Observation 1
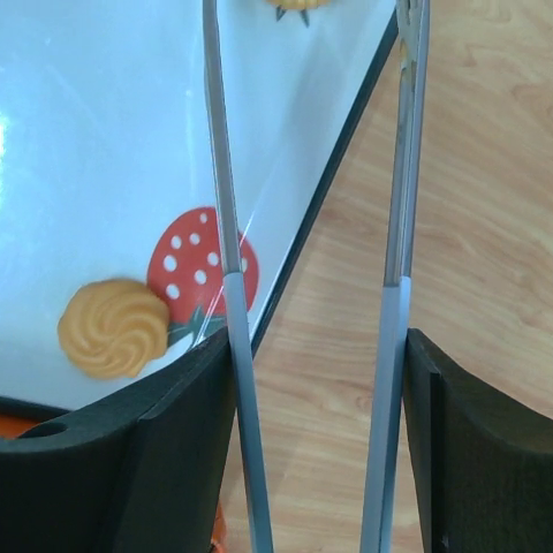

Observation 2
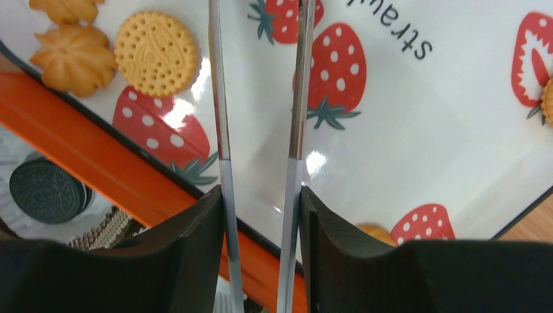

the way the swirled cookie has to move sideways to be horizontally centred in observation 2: right.
